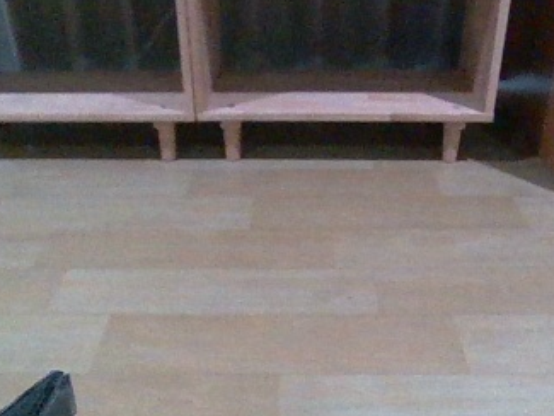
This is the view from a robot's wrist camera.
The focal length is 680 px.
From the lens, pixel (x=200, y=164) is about 1.413 meters away.
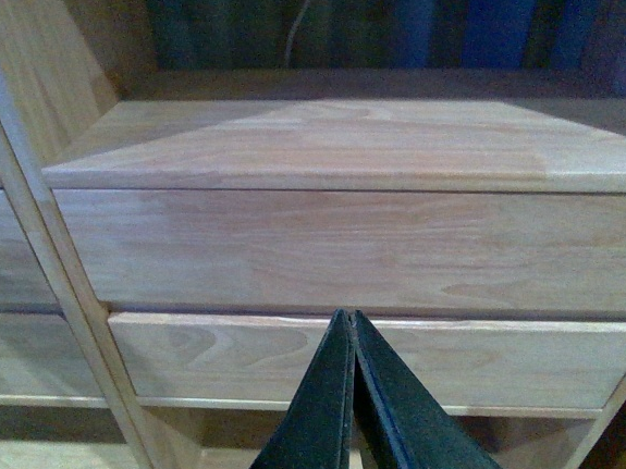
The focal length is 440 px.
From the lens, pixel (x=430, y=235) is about 0.371 meters away.
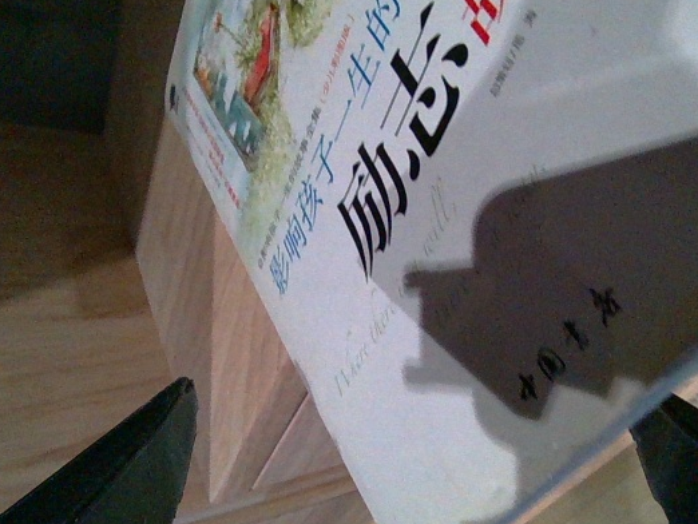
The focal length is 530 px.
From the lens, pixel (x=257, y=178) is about 0.163 meters away.
